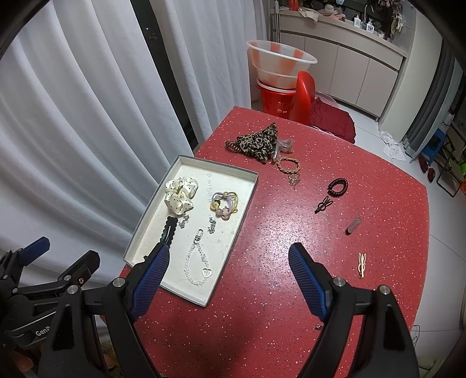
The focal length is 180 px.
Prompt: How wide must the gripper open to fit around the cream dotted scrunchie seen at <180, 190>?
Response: 2.5 inches

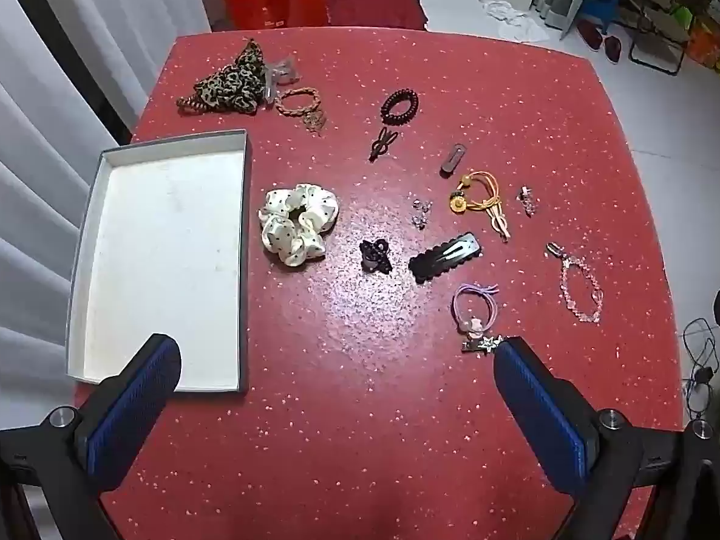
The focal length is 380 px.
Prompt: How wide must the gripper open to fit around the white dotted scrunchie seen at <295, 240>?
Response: 2.8 inches

